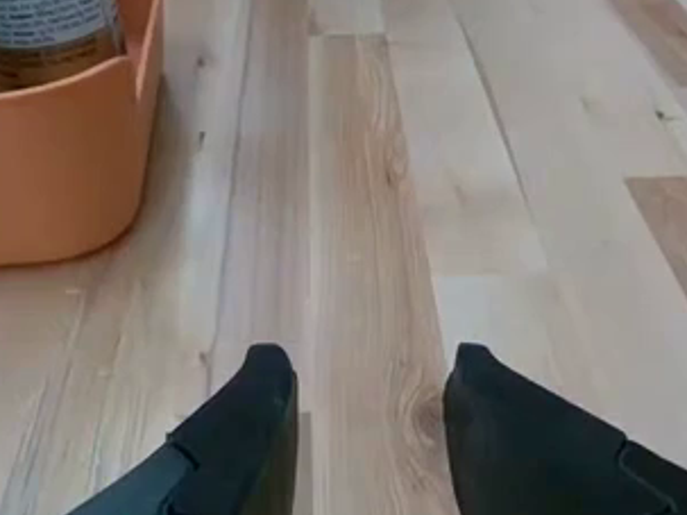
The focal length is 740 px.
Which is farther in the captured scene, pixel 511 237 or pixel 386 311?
pixel 511 237

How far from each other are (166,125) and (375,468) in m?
0.189

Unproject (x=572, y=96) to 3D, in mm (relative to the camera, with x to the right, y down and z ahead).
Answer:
(104, -74, 342)

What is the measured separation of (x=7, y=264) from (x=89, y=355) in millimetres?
57

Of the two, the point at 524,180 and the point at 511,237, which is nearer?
the point at 511,237

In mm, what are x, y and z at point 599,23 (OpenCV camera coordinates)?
(133, -122, 390)

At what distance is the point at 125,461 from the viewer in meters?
0.209

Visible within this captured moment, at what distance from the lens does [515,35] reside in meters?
0.383

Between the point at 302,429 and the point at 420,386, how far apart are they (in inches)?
1.54

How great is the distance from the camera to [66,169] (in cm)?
24.1

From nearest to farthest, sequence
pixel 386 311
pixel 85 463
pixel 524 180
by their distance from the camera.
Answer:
pixel 85 463
pixel 386 311
pixel 524 180

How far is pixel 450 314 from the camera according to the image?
250 mm

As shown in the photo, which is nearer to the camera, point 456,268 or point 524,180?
point 456,268

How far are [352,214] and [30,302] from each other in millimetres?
122

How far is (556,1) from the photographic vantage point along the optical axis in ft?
1.343

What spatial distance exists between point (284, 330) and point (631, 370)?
0.110 meters

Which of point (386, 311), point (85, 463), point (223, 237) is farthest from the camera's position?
point (223, 237)

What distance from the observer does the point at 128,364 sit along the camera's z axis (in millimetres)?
234

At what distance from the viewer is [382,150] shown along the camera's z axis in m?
0.314

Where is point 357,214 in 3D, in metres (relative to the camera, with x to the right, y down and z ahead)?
(0.005, -0.016, 0.284)

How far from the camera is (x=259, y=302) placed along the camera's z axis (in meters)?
0.252

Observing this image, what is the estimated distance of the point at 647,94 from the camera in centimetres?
34.3

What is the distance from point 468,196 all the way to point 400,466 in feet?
0.399
